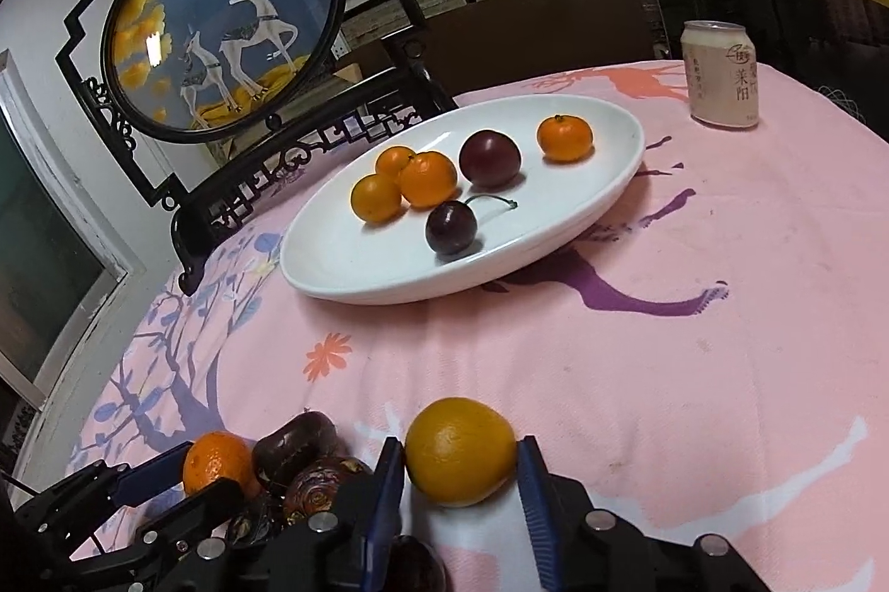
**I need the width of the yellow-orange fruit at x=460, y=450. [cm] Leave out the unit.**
3.7

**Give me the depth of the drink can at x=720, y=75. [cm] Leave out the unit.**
18.9

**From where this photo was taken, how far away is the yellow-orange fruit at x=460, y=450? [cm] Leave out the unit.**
11.4

